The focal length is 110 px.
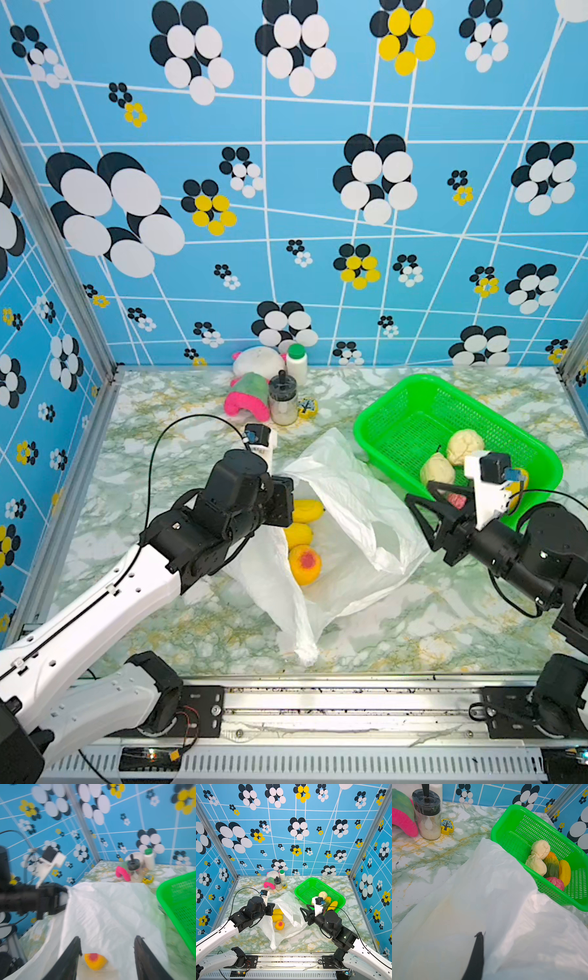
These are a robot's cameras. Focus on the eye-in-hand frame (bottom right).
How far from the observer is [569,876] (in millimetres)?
446

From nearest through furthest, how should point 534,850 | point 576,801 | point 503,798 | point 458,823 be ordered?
point 458,823
point 534,850
point 503,798
point 576,801

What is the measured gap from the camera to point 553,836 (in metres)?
0.46

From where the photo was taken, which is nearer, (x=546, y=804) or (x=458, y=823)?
(x=458, y=823)

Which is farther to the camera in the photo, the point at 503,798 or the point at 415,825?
the point at 503,798

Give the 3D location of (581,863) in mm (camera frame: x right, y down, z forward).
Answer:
(360, -70, 463)

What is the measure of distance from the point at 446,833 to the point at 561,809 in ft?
2.40

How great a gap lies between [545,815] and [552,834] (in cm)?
33.7

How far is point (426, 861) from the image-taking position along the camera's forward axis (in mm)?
302

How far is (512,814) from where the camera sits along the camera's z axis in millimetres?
419

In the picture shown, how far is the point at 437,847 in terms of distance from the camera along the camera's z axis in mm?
332

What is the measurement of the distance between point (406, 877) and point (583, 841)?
840 millimetres

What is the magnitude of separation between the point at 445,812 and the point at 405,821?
0.17 m

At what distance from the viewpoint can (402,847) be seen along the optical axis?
0.29m

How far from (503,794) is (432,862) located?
47.5cm

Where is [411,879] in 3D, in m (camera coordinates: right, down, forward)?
(-0.206, -0.007, 0.270)

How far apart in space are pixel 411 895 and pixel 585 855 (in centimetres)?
61.5

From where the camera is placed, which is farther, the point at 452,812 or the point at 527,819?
the point at 527,819

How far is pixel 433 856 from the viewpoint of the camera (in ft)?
1.03

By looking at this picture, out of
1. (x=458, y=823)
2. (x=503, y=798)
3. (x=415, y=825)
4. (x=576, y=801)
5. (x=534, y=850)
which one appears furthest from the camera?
(x=576, y=801)

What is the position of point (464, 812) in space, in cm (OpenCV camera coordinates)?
(-10.6, -27.2, 43.8)

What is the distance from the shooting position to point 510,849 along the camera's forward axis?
1.484 feet

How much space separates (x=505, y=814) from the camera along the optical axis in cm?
36.9
